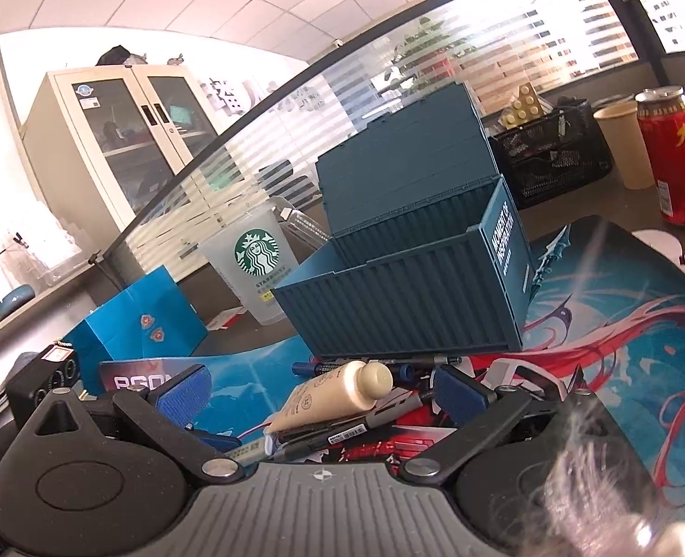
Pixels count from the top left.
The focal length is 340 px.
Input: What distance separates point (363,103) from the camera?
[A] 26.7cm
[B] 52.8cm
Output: [B]
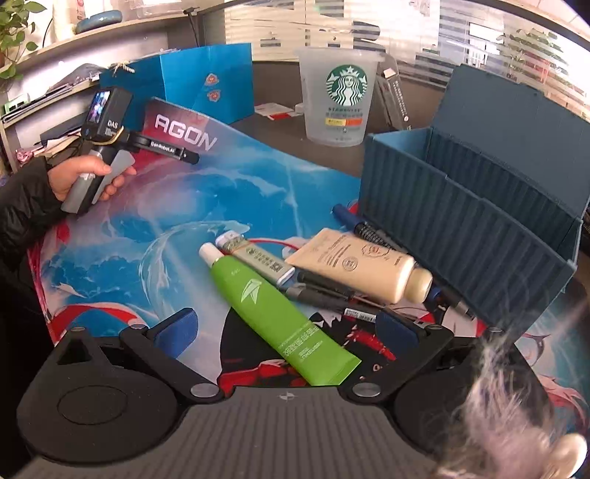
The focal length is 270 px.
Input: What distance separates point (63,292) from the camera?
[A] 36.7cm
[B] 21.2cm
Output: [B]
